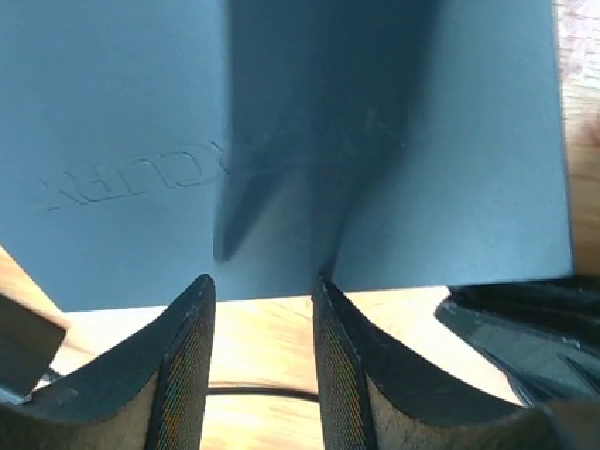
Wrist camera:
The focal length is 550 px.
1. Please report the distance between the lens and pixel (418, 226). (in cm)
12.7cm
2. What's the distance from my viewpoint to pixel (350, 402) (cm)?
9.0cm
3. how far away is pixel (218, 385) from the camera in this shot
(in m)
0.253m
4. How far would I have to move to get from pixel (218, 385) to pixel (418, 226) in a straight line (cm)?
16.0cm
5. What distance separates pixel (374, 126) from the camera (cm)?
11.0cm
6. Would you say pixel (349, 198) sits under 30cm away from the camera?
Yes
